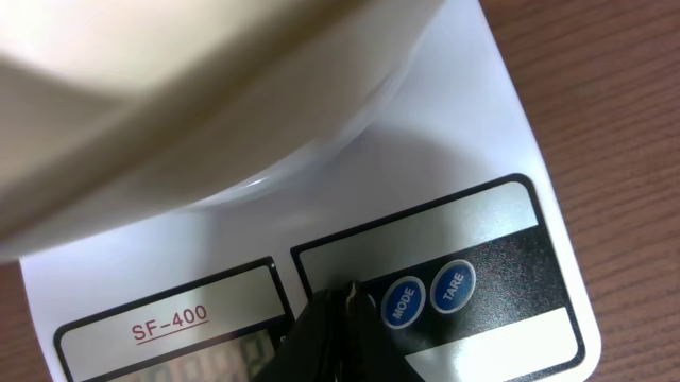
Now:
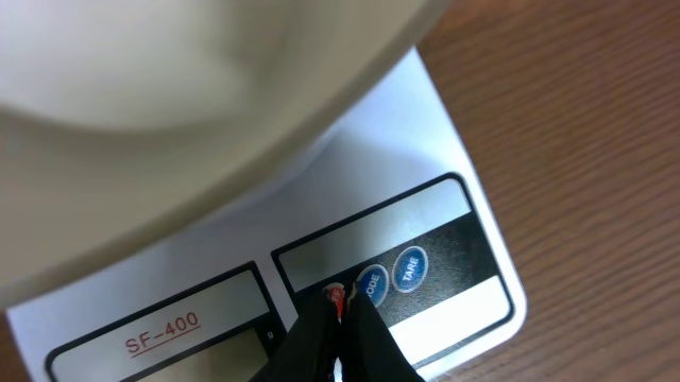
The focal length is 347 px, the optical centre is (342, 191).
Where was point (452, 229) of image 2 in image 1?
[511, 244]
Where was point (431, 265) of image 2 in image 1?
[480, 285]
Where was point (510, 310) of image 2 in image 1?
[579, 351]
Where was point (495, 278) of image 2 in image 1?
[563, 309]
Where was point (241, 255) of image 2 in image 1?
[258, 249]
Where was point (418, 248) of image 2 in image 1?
[465, 263]
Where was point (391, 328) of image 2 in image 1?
[424, 351]
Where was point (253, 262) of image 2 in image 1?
[270, 258]
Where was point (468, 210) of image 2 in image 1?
[535, 222]
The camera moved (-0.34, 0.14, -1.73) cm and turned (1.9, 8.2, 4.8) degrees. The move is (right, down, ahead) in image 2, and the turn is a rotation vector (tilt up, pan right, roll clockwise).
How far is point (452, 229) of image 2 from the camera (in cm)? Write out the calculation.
Match in image 1: (511, 244)
Lens distortion: small
With the camera's turn undone = (511, 244) rotated by (-1.9, -8.2, -4.8) degrees = (458, 241)
Parallax in y = 241 - 229 = 12 px
Pixels from centre = 241 - 191 = 50 px
Depth = (focal length × move down - pixels from centre × move ahead) / parallax = (347 × 0.14 - 50 × (-1.73)) / 12 = (48.58 - (-86.5)) / 12 = 135.08 / 12 = 11.3 cm
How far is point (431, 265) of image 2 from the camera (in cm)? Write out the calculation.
Match in image 1: (480, 285)
Lens distortion: small
With the camera's turn undone = (480, 285) rotated by (-1.9, -8.2, -4.8) degrees = (434, 283)
Parallax in y = 283 - 265 = 18 px
Pixels from centre = 283 - 191 = 92 px
Depth = (focal length × move down - pixels from centre × move ahead) / parallax = (347 × 0.14 - 92 × (-1.73)) / 18 = (48.58 - (-159.16)) / 18 = 207.74 / 18 = 11.5 cm
